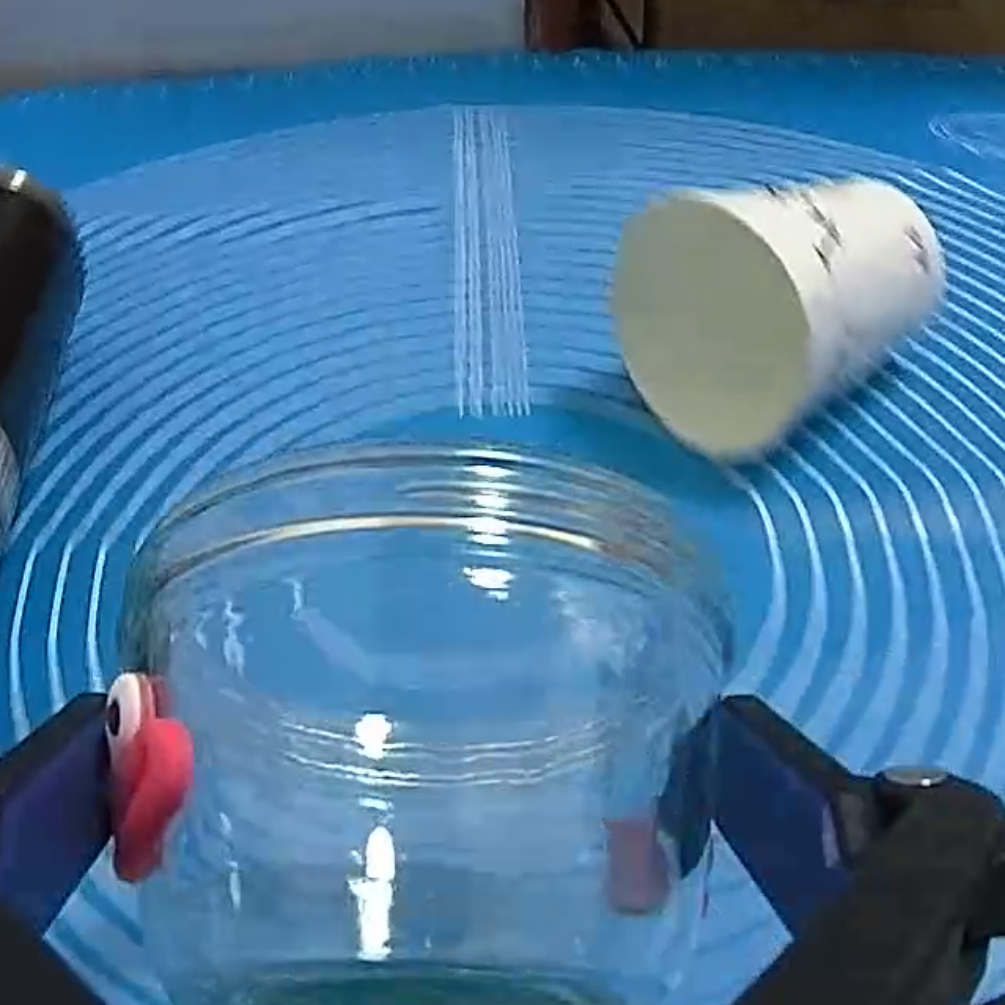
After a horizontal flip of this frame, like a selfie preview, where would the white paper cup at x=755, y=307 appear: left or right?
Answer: left
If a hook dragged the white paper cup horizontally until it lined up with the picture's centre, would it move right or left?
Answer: left
